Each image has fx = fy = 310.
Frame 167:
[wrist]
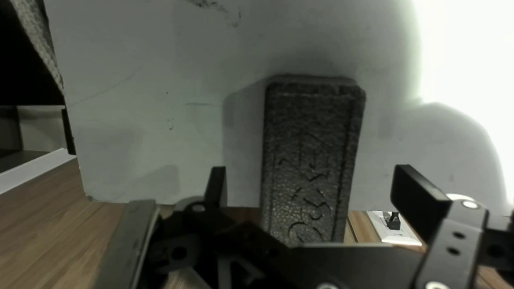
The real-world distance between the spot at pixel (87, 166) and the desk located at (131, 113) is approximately 5.3 cm.
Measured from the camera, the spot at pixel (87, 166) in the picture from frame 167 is 21.5 cm away.
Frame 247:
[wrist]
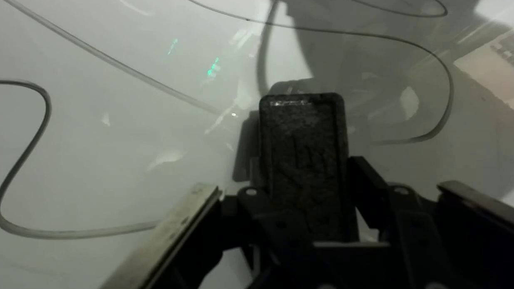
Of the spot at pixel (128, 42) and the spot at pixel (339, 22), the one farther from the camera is the spot at pixel (339, 22).
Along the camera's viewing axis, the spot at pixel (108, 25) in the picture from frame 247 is 21.1 cm out.
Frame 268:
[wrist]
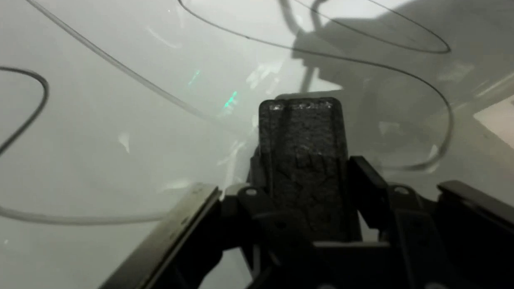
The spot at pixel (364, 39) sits 27.7 cm from the camera.
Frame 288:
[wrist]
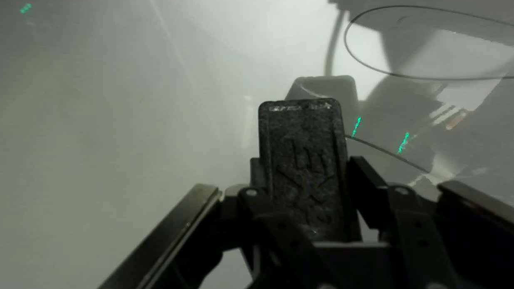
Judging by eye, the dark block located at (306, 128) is 16.9 cm from the camera.
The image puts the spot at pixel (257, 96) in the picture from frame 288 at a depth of 28.0 cm.
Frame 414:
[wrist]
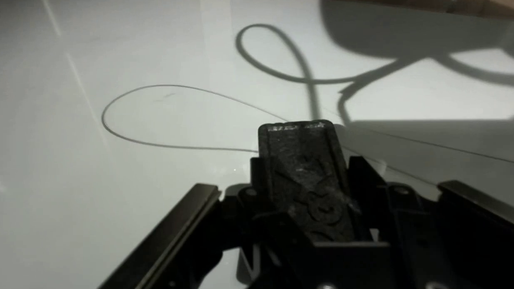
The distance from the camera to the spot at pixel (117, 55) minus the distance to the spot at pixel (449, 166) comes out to 15.9 cm.
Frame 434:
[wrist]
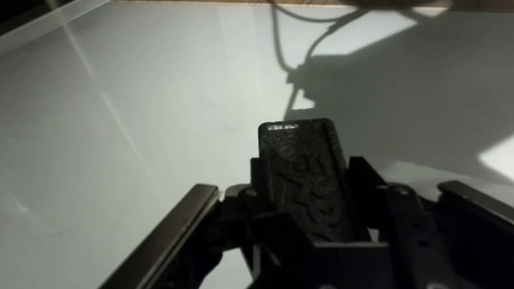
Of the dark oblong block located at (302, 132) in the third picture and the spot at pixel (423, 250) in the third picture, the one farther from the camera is the dark oblong block located at (302, 132) in the third picture.
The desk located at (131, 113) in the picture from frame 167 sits 20.1 cm from the camera.
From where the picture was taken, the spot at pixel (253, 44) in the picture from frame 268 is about 25.0 cm away.
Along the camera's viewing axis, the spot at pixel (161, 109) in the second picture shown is 20.0 cm out.
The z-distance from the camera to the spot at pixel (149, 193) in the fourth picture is 26.3 cm.
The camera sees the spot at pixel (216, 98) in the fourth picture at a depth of 28.9 cm.
